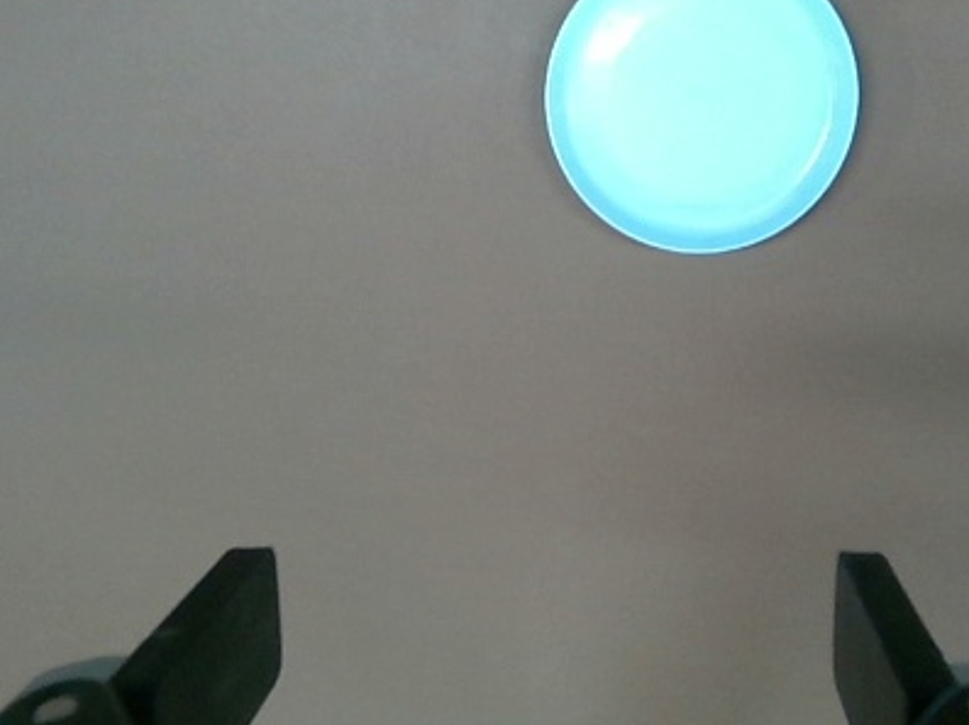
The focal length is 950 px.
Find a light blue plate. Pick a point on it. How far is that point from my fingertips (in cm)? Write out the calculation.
Where the fingertips would meet: pixel (556, 605), depth ≈ 16.4 cm
Light blue plate: pixel (701, 72), depth ≈ 57.1 cm
Forward = object depth - fingertip depth = 57.1 - 16.4 = 40.7 cm
Right of the fingertips ≈ 6.2 cm
Down from the fingertips ≈ -16.8 cm
Distance = √(forward² + right² + down²) = √(40.7² + 6.2² + (-16.8)²) = 44.5 cm
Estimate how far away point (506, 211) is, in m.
0.606
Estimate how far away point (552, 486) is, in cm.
63.3
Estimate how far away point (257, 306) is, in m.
0.636
